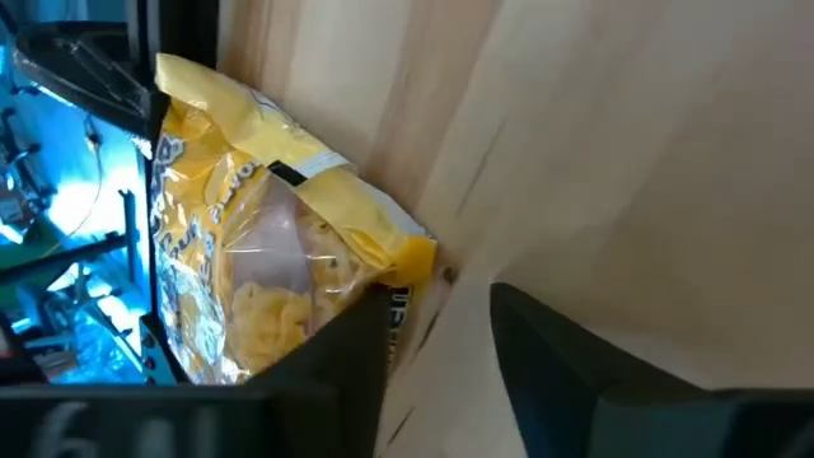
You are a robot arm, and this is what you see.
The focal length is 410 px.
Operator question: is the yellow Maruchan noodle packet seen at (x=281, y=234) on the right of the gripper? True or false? False.
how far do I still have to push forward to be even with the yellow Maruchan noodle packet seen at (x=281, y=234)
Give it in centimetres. It's 0.8 centimetres.
